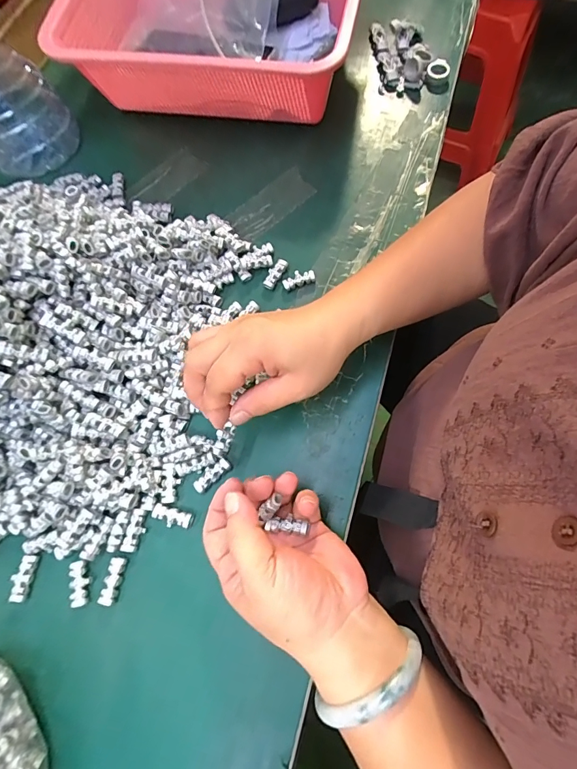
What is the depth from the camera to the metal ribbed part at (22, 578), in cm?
28.3
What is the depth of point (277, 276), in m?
0.360
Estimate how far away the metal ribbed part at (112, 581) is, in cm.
28.1
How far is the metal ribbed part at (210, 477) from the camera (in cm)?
30.4
